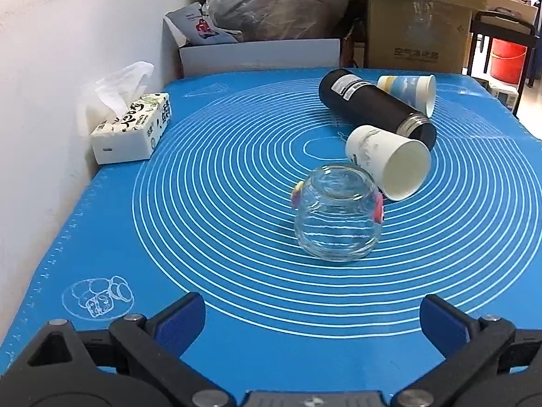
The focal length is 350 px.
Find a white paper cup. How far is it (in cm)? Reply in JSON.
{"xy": [397, 162], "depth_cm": 34.0}
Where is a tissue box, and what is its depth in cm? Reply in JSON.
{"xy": [130, 137], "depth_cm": 41.5}
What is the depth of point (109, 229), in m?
0.338
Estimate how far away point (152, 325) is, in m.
0.100
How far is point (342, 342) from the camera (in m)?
0.246
